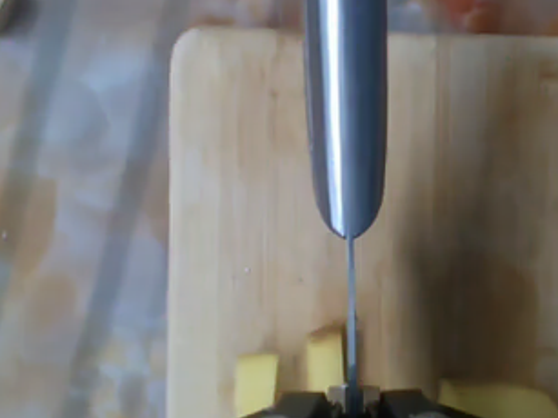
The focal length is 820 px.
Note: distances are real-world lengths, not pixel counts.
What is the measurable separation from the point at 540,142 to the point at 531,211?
0.03 metres

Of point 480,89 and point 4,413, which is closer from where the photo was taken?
point 480,89

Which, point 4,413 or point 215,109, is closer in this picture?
point 215,109

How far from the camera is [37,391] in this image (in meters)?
0.33

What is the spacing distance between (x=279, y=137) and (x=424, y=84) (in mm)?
57

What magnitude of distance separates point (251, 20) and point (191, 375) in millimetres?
133

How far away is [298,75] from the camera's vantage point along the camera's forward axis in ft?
0.97

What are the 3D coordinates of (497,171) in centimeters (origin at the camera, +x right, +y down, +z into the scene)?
(8.2, -1.4, 30.3)

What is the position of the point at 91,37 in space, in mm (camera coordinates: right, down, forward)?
(-69, -64, 312)

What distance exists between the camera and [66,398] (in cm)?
32.5

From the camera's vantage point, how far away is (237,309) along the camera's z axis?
30.3 centimetres

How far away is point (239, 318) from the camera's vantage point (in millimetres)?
304

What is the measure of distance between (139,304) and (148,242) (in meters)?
0.02

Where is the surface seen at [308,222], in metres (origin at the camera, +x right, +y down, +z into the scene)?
(0.011, 0.005, 0.301)

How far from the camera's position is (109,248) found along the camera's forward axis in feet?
1.05

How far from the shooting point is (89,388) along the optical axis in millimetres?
325

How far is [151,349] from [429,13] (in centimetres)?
16.8

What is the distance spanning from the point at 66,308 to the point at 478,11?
0.639ft

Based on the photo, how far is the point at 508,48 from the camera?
11.77 inches

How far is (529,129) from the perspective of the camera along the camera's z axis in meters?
0.30
